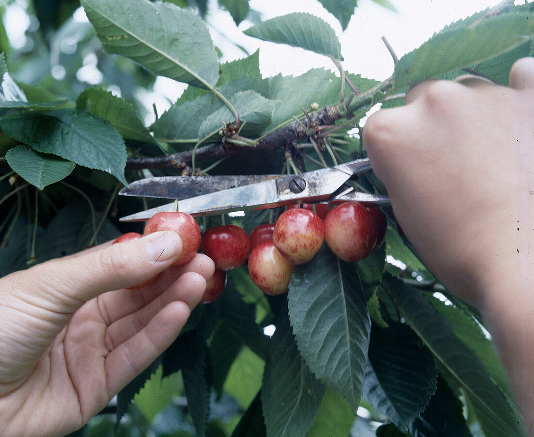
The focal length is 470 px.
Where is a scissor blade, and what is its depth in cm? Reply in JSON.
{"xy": [218, 202], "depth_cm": 19.9}
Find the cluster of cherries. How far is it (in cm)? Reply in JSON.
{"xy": [273, 243], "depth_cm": 20.2}
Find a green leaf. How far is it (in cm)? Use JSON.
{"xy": [331, 323], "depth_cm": 19.1}
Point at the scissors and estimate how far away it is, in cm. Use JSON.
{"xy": [254, 190], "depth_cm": 20.1}
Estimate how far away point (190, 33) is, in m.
0.236
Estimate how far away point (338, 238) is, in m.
0.189
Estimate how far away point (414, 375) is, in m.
0.214
